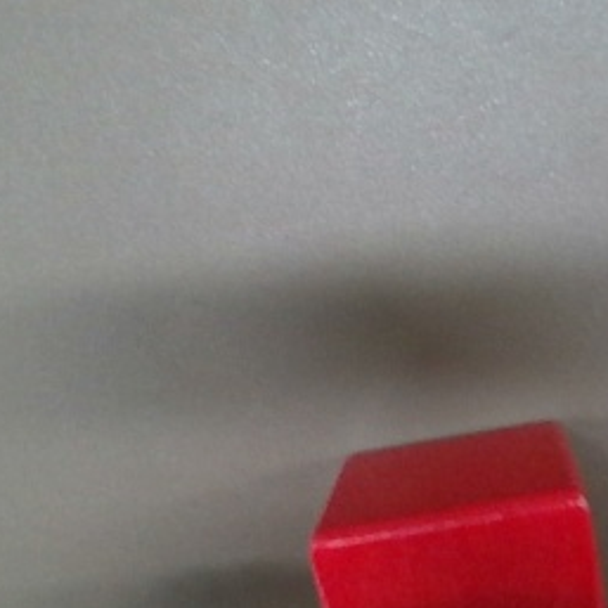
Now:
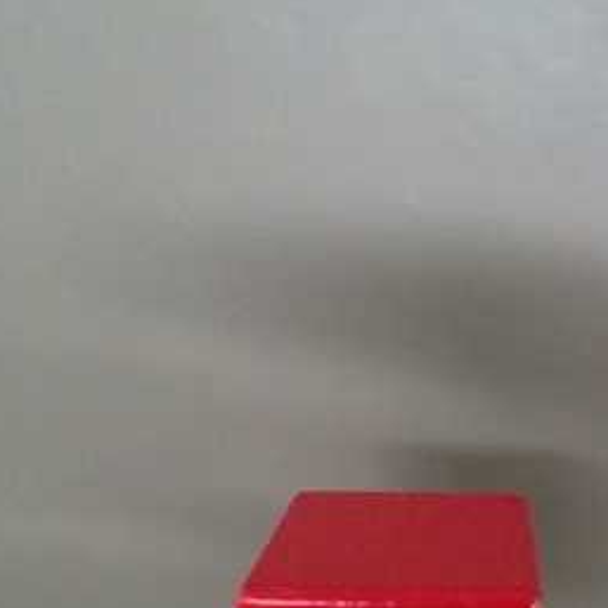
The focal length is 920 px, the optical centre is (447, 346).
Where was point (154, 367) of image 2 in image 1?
out of view
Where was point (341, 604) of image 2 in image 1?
moved
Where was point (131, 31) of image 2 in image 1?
out of view
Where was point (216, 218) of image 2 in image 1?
out of view
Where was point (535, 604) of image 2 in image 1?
moved
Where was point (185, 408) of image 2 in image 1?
out of view
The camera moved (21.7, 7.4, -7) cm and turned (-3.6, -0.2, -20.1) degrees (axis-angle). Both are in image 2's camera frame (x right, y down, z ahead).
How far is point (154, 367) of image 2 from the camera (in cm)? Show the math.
In image 1: out of view, so can't triangulate
Depth: about 28.1 cm
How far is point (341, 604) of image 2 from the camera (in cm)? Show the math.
In image 1: it moved, so can't triangulate
Depth: about 14.3 cm
